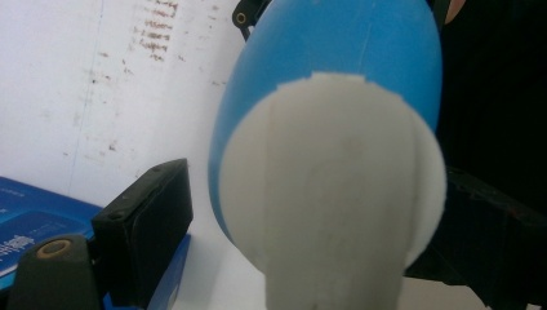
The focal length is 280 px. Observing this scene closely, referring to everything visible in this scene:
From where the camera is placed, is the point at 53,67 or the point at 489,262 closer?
the point at 489,262

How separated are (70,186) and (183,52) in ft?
0.704

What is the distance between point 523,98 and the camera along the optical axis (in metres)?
0.337

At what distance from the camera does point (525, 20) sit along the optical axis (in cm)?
34.4

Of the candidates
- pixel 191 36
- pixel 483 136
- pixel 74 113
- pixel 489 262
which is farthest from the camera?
pixel 483 136

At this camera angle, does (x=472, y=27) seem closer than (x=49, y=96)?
No

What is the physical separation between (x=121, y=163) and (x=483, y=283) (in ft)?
1.145

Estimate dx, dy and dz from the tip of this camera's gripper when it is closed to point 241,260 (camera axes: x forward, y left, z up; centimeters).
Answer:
(23.4, 4.9, -12.3)

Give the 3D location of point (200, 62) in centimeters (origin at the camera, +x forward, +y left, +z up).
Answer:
(30.4, 8.0, 10.1)

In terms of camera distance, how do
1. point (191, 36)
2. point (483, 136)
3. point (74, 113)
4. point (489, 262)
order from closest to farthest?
point (489, 262)
point (191, 36)
point (74, 113)
point (483, 136)

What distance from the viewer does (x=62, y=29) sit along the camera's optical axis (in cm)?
30.3

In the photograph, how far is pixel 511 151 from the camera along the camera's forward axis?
0.333 meters

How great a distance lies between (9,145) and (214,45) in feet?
0.899

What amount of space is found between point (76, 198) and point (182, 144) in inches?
5.99

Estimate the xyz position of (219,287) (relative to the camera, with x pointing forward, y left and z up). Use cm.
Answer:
(35.7, 6.9, -16.9)

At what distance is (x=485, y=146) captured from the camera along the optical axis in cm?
33.9

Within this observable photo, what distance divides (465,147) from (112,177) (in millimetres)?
431

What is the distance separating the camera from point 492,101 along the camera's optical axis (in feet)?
1.130

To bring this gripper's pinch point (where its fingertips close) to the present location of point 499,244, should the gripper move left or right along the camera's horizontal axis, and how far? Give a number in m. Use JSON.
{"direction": "right", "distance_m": 0.043}

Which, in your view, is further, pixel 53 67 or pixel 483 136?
pixel 483 136

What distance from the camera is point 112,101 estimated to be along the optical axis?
12.42 inches

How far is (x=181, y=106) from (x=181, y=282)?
22.2cm

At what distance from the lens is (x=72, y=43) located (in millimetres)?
305

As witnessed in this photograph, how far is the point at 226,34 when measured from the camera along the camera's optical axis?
0.297 meters

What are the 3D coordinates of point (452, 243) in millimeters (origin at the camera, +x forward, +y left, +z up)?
(79, -50, -25)

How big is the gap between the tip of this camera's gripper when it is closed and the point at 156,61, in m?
0.260

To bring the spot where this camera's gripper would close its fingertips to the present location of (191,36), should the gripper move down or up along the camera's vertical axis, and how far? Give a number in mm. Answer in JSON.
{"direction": "up", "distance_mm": 134}
